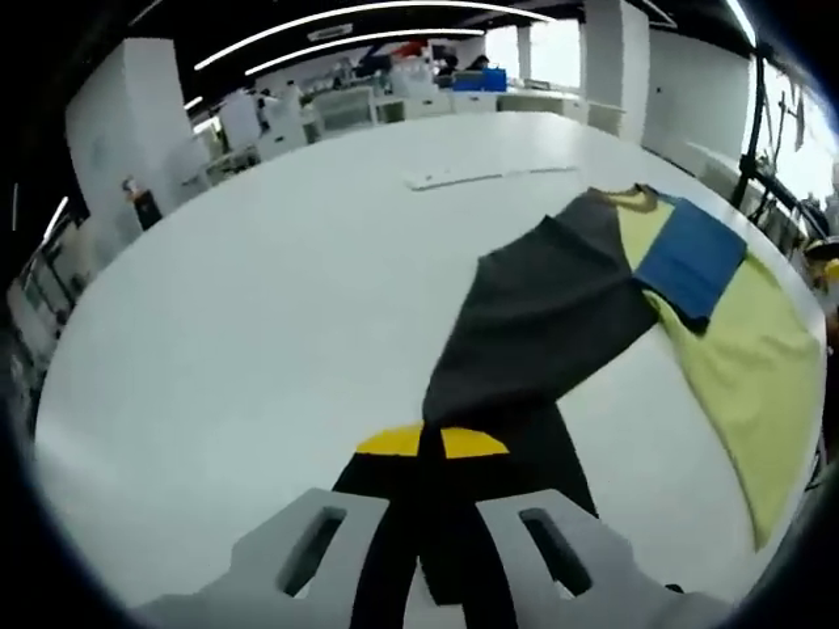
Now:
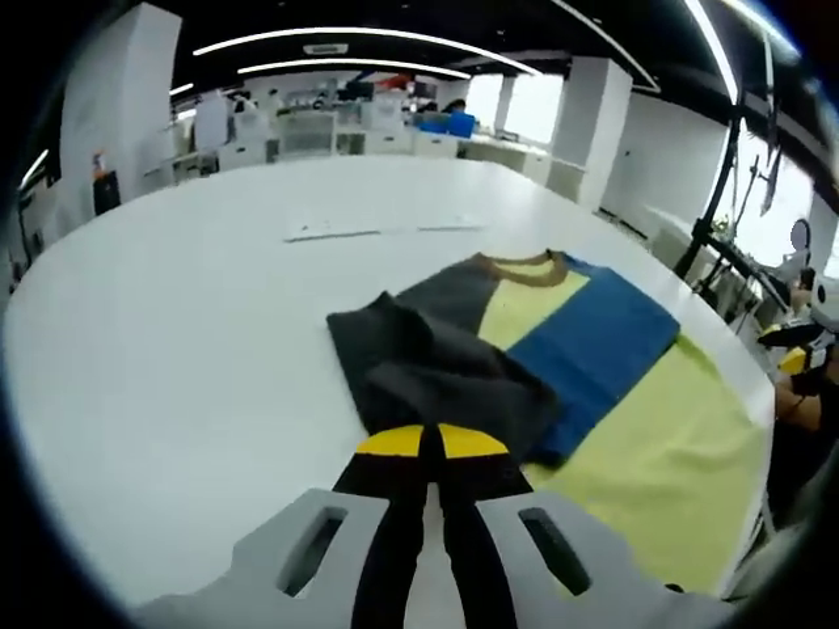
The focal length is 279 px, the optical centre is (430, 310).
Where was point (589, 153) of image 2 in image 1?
[622, 94]
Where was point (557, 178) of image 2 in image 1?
[597, 121]
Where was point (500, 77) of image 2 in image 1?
[513, 29]
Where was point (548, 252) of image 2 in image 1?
[637, 185]
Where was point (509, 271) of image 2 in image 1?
[618, 201]
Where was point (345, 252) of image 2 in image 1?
[481, 192]
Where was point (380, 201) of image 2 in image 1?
[478, 151]
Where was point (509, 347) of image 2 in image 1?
[645, 255]
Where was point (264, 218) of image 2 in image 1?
[372, 176]
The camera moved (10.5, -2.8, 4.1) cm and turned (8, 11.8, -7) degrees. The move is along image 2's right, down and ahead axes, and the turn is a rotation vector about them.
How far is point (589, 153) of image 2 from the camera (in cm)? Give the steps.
Same point in image 1: (622, 94)
Lens distortion: too large to triangulate
Depth by eye: about 293.0 cm
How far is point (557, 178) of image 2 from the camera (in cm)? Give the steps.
Same point in image 1: (597, 121)
Lens distortion: too large to triangulate
Depth by eye: about 347.9 cm
